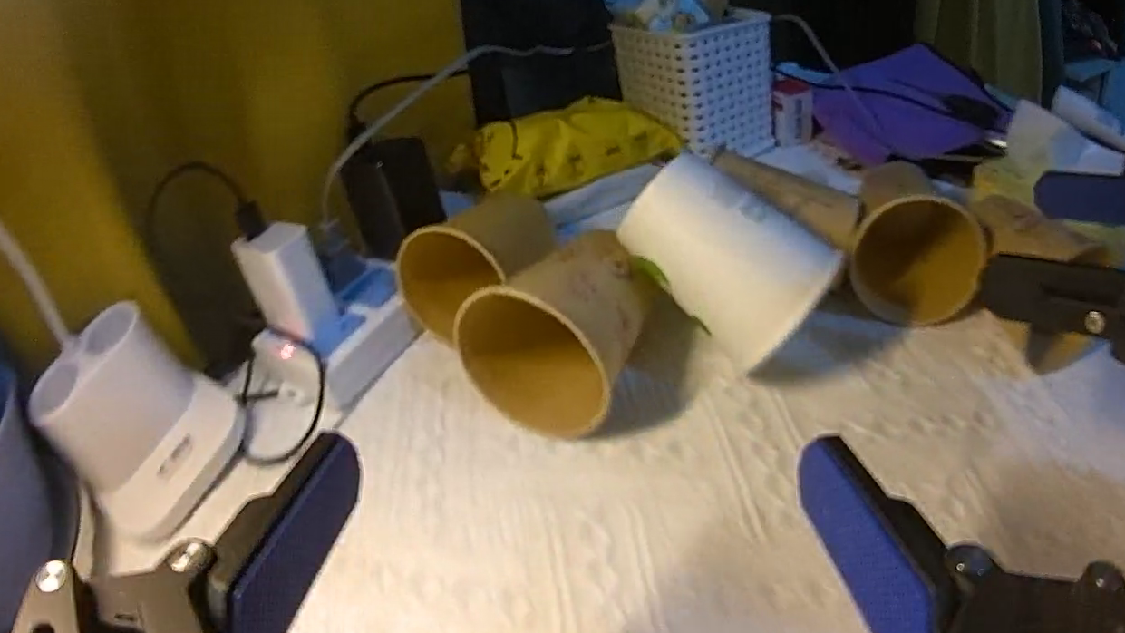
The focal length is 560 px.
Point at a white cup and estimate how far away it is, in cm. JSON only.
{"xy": [732, 260], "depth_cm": 21.3}
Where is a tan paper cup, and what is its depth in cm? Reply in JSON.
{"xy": [545, 342], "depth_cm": 26.1}
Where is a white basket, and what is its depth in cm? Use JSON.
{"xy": [706, 80], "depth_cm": 36.9}
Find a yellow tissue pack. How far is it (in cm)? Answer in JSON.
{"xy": [545, 153], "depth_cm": 34.6}
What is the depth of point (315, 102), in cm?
27.6
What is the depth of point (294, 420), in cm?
26.0
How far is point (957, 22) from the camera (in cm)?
75.2
